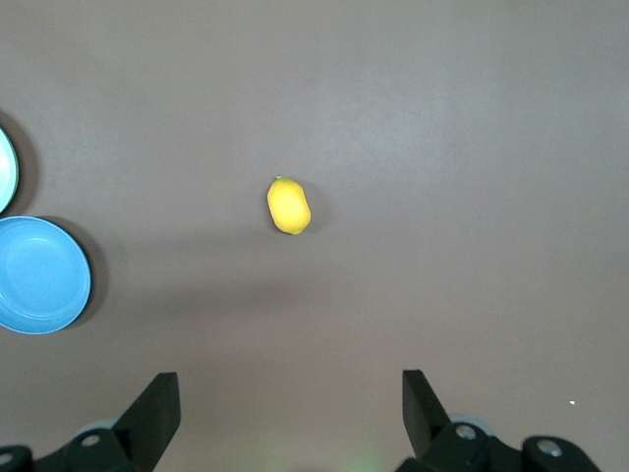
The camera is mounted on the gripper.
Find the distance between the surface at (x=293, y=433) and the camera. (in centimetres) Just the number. 68.3
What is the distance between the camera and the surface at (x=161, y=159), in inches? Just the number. 23.7
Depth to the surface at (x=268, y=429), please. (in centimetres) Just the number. 68.1
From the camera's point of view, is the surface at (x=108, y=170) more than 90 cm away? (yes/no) no
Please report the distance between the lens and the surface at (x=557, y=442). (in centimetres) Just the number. 9.5
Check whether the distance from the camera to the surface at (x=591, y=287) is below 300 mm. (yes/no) no
